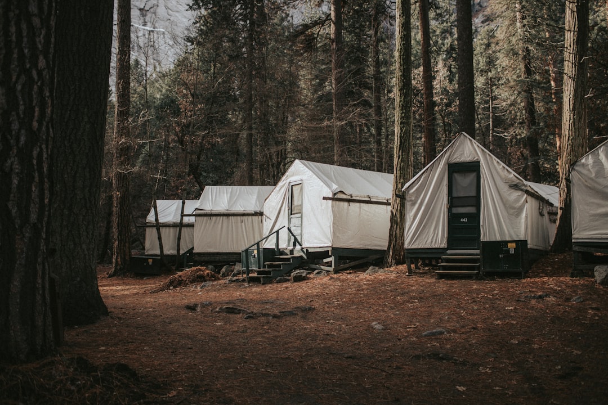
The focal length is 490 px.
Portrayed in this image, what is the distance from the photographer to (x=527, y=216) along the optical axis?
32.7 feet

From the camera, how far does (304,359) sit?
179 inches

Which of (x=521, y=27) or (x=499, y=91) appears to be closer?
(x=521, y=27)

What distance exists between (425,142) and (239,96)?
11883mm

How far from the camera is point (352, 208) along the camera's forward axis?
13000 millimetres

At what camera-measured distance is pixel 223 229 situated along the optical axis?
1858cm

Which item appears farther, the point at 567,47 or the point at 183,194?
the point at 183,194

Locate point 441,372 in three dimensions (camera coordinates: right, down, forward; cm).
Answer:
(121, 150, 430)

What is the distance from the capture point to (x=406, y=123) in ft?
37.7

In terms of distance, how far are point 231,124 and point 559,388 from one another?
74.1 ft

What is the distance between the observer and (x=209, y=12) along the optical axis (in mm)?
24688

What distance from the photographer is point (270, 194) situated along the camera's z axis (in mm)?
15531

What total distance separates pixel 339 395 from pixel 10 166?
269 cm

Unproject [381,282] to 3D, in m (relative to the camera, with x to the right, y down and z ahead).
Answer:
(1.53, 1.58, 9.61)

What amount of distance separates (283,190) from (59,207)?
9.69 metres

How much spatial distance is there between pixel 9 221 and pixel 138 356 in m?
1.75

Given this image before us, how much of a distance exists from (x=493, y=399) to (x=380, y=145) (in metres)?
19.1

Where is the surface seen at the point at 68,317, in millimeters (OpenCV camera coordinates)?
(-2568, 1255, 5324)

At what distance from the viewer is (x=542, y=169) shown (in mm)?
23641

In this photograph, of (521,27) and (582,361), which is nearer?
(582,361)

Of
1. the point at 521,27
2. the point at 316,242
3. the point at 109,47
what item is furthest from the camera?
the point at 521,27

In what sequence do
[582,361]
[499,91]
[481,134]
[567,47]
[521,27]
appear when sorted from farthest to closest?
[481,134], [499,91], [521,27], [567,47], [582,361]

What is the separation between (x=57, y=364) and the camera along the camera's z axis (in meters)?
3.10
